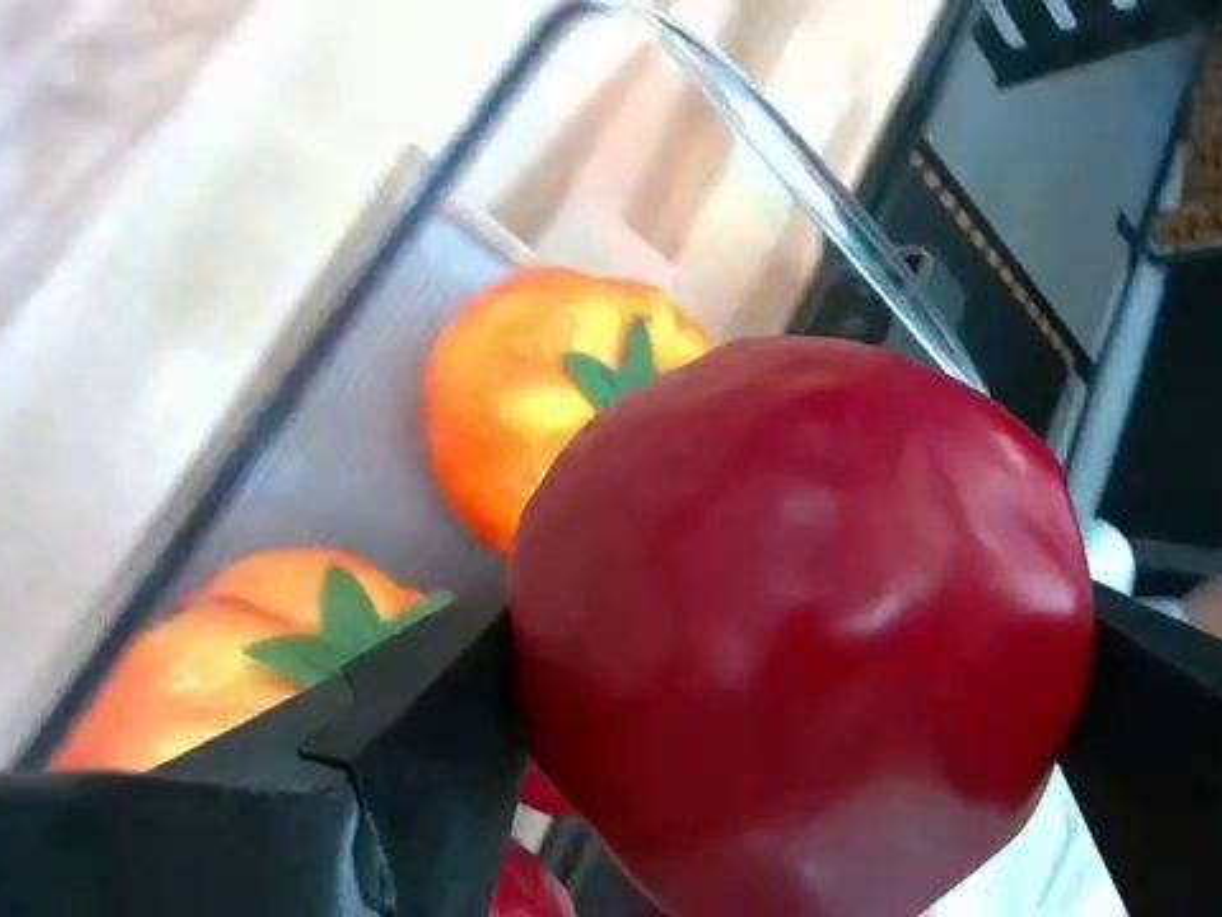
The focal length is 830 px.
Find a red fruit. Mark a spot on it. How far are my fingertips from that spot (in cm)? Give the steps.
Where the fingertips would meet: pixel (786, 610), depth ≈ 11.0 cm
Red fruit: pixel (805, 612), depth ≈ 6.7 cm
Ahead = object depth − fingertip depth = 6.7 − 11.0 = -4.3 cm
Right of the fingertips ≈ -0.2 cm
Down from the fingertips ≈ -0.7 cm
Total distance = √(ahead² + right² + down²) = √((-4.3)² + (-0.2)² + (-0.7)²) = 4.4 cm
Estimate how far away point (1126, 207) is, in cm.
211.1
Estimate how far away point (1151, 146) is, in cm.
216.0
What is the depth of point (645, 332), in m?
0.193
